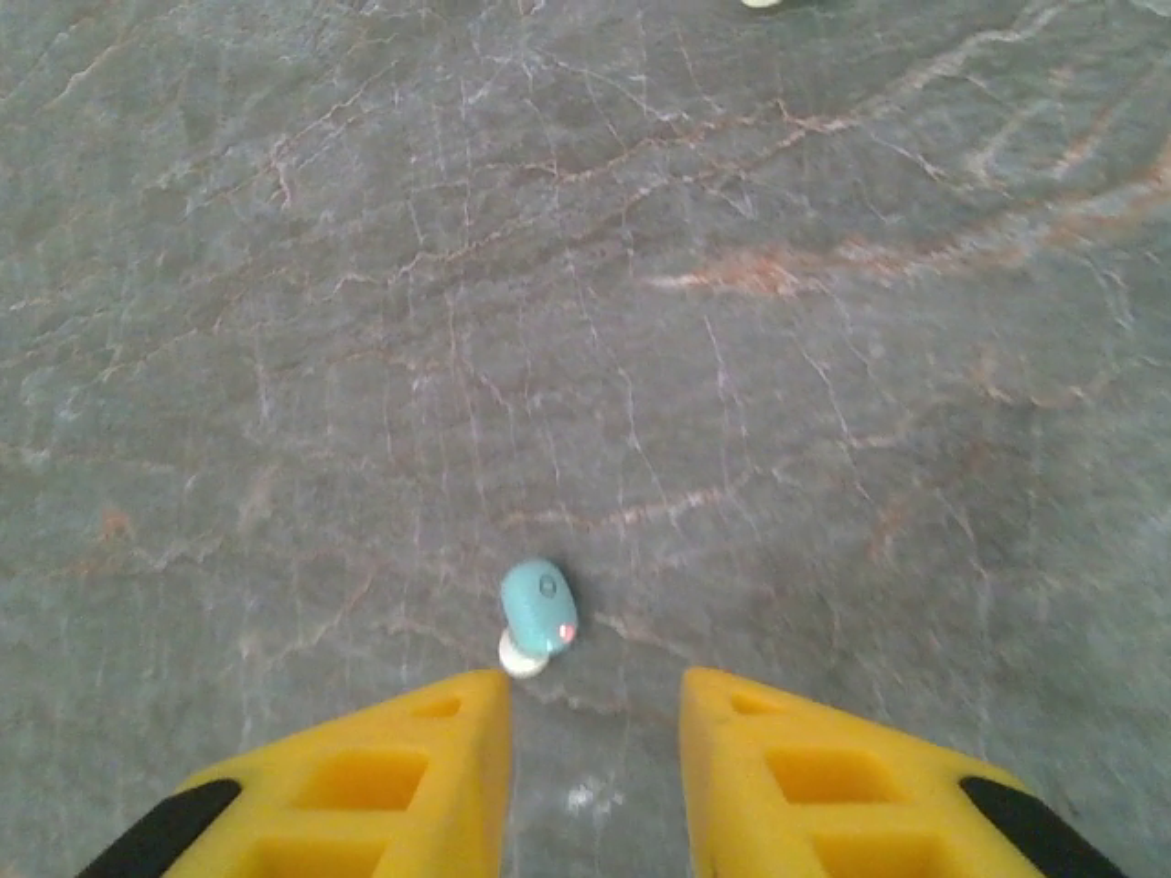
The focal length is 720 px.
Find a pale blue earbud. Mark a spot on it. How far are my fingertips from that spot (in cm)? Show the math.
Where the fingertips would meet: pixel (595, 702), depth ≈ 9.3 cm
Pale blue earbud: pixel (535, 610), depth ≈ 16.0 cm
Forward = object depth - fingertip depth = 16.0 - 9.3 = 6.7 cm
Right of the fingertips ≈ -1.3 cm
Down from the fingertips ≈ 0.4 cm
Straight-line distance = √(forward² + right² + down²) = √(6.7² + (-1.3)² + 0.4²) = 6.8 cm
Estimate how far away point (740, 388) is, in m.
0.154
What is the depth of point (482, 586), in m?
0.182
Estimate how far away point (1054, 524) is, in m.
0.127
